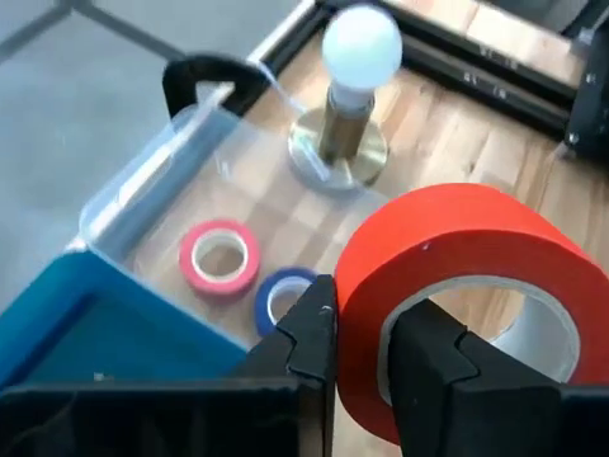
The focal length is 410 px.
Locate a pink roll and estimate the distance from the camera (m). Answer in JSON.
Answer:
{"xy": [218, 254], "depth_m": 0.337}

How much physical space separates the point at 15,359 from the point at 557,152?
532mm

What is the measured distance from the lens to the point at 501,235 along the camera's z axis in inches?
2.74

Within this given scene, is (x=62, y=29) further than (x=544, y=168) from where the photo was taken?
Yes

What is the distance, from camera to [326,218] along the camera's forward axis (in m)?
0.379

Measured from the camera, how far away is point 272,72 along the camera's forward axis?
17.45 inches

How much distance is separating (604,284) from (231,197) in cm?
33.2

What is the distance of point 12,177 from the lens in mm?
1338

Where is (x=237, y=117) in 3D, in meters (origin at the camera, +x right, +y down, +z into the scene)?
(-0.066, -0.111, 0.415)

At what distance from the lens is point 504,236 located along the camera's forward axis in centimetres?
7.0

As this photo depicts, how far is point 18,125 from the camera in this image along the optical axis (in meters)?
1.434

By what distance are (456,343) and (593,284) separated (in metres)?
0.029

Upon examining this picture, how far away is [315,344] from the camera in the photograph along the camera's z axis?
6.9 cm

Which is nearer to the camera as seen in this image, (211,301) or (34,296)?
(34,296)

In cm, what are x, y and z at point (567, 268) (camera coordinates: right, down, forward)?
(4.7, 0.7, 7.1)

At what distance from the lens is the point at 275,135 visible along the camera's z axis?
416 millimetres

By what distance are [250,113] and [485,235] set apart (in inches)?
15.23

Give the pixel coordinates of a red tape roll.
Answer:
[482, 286]

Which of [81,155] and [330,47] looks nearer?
[330,47]

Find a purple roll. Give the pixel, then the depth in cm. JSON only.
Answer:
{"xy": [284, 295], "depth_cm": 32.2}
